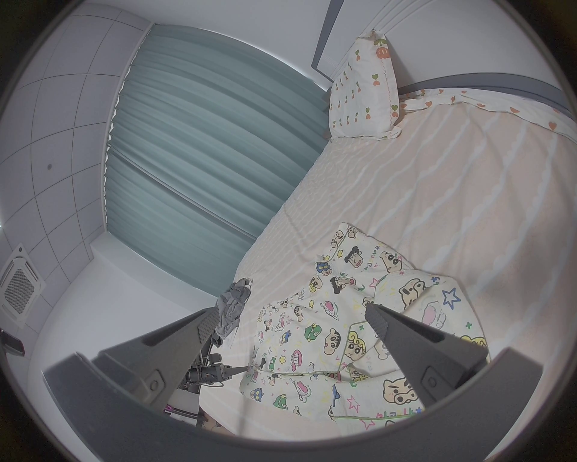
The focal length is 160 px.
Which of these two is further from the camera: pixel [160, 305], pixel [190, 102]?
pixel [160, 305]
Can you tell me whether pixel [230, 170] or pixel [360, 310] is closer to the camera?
pixel [360, 310]
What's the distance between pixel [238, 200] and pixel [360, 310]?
about 5.2 feet
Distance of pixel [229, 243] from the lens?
about 6.1 feet
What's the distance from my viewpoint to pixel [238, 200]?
about 5.3 feet
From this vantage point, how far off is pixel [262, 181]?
about 5.0 feet
